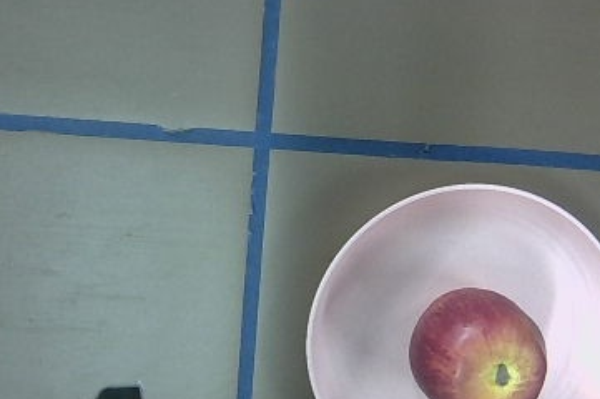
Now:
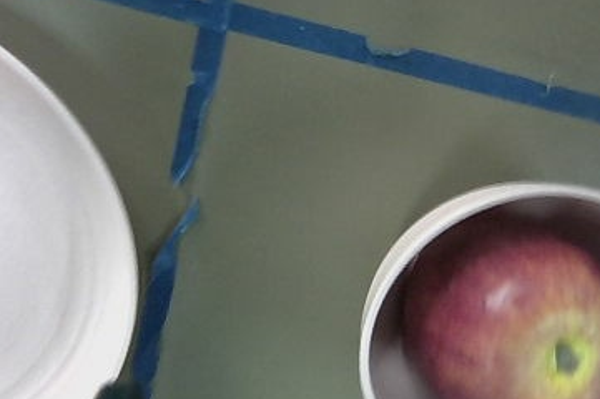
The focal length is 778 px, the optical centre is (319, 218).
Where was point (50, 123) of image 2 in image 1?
[579, 241]
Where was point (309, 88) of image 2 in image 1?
out of view
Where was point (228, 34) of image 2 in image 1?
out of view
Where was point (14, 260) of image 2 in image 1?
[544, 323]
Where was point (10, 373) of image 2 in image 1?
[545, 391]
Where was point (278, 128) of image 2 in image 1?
out of view
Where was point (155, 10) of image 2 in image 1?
out of view
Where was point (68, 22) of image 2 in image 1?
[568, 184]
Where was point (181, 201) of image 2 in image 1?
out of view
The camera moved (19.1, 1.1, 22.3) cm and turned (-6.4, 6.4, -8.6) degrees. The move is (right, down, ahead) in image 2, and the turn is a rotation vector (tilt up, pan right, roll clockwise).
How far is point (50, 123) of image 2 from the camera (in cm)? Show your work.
Same point in image 1: (579, 241)
Lens distortion: small
Without the rotation = (579, 241) rotated by (6.4, -6.4, 8.6) degrees = (486, 186)
Disparity in x = 486 − 50 = 436 px
Pixels from centre = 486 − 319 = 167 px
Depth = (focal length × move right − pixels from centre × move ahead) / disparity = (778 × 19.1 − 167 × 22.3) / 436 = (14859.8 − 3724.1) / 436 = 11135.7 / 436 = 25.5 cm
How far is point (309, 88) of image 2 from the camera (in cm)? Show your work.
Same point in image 1: out of view, so can't triangulate
Estimated depth ≈ 28.2 cm
